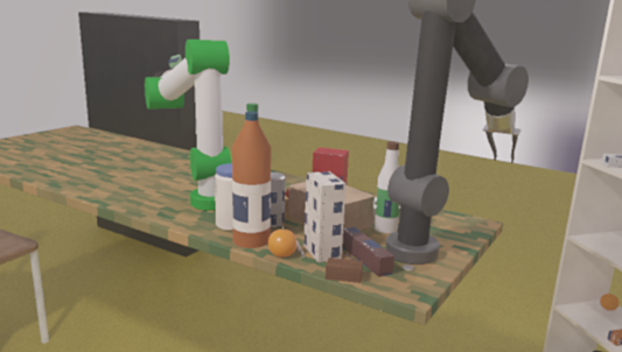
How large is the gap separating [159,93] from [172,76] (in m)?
0.085

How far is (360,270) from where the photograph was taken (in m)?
1.166

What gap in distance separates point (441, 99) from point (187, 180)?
0.912 m

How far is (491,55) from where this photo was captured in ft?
3.998

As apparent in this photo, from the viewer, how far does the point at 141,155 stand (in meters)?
2.032

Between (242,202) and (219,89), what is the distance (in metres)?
0.360

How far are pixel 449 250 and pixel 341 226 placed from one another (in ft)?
0.953

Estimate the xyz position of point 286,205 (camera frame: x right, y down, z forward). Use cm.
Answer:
(-6.4, 8.1, 152.2)

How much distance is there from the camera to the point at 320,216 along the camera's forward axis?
1228 mm

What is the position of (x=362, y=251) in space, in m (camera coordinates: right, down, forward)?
(0.116, 0.168, 1.254)

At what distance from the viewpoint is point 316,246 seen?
126.2cm

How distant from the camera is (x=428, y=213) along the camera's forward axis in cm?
123.6

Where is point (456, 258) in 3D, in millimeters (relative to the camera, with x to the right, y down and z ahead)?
(343, 193, 1304)

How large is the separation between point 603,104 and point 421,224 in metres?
1.164

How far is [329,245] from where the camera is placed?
1.259m

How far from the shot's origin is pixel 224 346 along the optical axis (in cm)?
247.0

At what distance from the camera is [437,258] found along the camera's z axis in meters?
1.289

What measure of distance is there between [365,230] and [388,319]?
1398 mm
